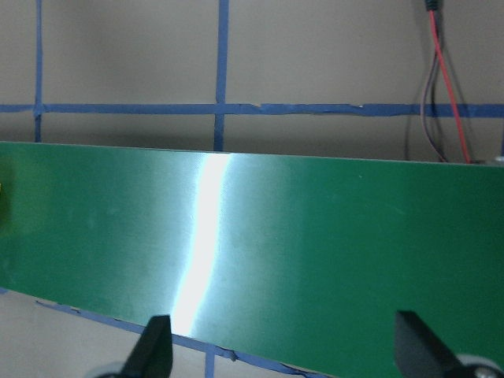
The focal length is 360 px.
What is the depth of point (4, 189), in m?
0.374
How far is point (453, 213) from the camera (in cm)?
21.7
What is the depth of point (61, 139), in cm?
44.0
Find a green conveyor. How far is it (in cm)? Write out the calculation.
Location: (286, 259)
Edge pixels: (247, 352), (256, 155)
Size in pixels = √((256 - 247)² + (352 - 155)²) = 197 px
Physical size ≈ 14.7 cm
Distance = focal length × physical size / size in pixels = 360 × 14.7 / 197 = 26.9 cm
